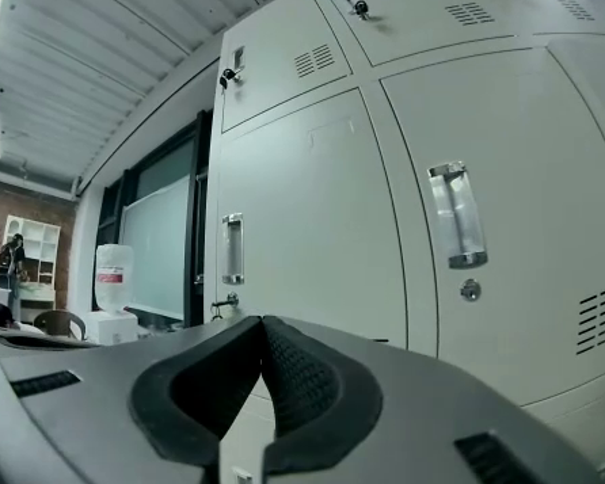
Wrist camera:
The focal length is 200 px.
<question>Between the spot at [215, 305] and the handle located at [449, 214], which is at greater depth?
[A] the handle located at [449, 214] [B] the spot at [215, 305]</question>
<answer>B</answer>
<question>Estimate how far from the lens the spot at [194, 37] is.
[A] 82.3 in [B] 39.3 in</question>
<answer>B</answer>
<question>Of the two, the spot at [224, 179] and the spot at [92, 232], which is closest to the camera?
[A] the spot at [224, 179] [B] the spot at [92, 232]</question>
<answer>A</answer>
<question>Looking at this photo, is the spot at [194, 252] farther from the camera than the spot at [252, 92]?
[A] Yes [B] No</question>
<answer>A</answer>
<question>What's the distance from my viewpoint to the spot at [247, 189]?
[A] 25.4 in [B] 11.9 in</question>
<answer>B</answer>
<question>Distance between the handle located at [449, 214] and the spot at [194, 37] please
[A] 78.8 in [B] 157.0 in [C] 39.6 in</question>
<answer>A</answer>
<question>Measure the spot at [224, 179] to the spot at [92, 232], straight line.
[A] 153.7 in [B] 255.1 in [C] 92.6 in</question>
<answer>A</answer>
